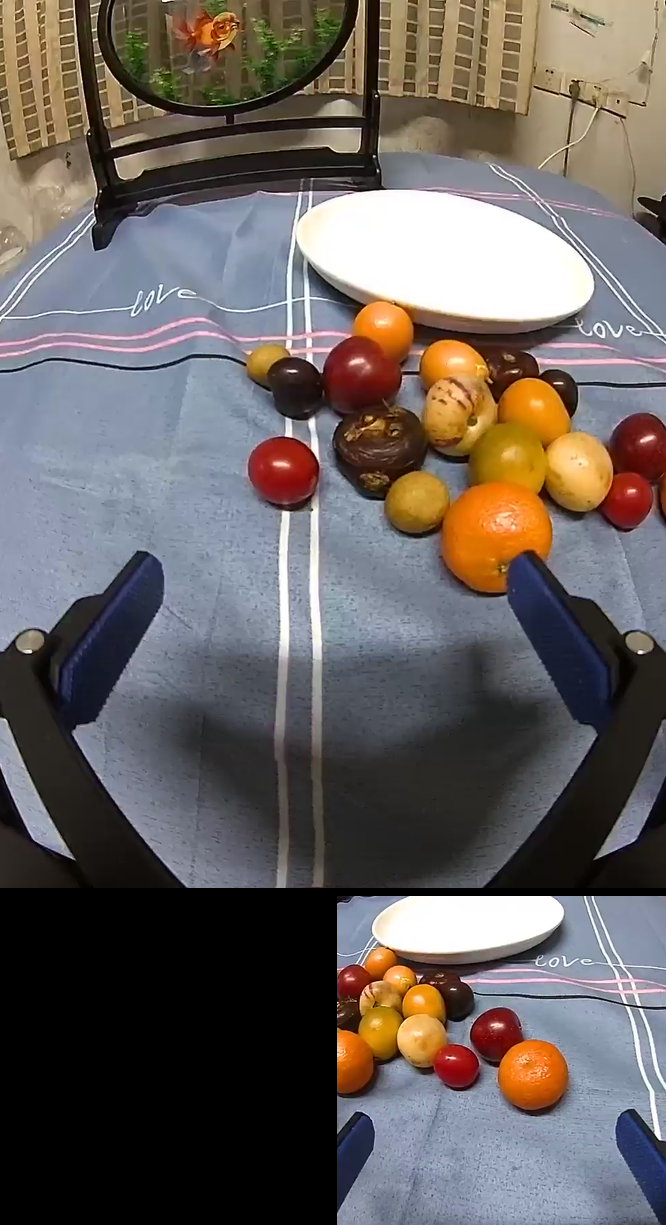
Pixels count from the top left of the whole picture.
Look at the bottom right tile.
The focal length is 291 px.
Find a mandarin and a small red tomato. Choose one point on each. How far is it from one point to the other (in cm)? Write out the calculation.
Mandarin: pixel (532, 1073), depth: about 16.7 cm
Small red tomato: pixel (457, 1065), depth: about 18.6 cm
Offset across the image: about 4.6 cm
Depth offset = 18.6 - 16.7 = 1.9 cm
Straight-line distance = sqrt(offset across the image^2 + depth offset^2) = sqrt(4.6^2 + 1.9^2) = 5.0 cm
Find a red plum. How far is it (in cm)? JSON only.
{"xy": [496, 1033], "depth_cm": 19.7}
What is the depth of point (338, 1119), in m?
0.176
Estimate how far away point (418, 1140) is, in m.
0.166
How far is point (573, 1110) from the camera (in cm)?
17.9
